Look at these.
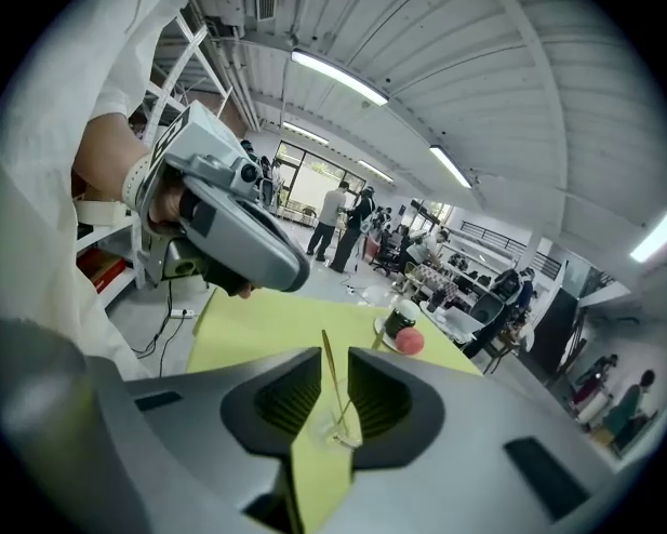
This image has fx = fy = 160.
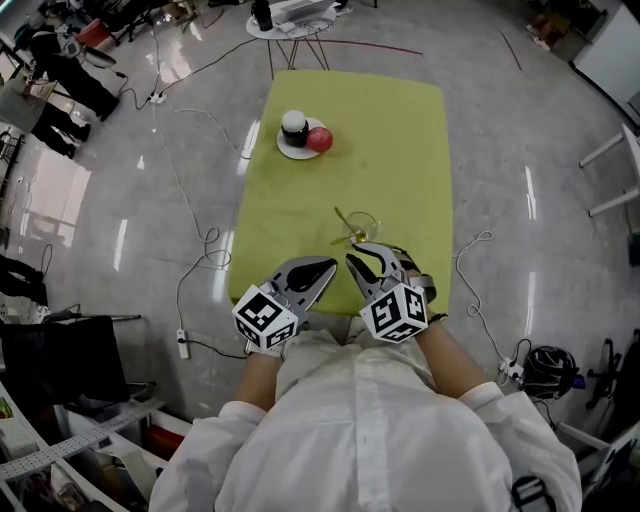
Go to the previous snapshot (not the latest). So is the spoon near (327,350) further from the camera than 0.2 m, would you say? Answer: yes
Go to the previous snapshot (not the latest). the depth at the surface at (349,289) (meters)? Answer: 2.41 m
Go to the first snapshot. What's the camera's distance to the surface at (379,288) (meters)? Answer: 2.95 m
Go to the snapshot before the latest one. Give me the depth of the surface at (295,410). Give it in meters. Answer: 0.08 m
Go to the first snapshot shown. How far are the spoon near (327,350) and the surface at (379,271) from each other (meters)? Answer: 3.73 m
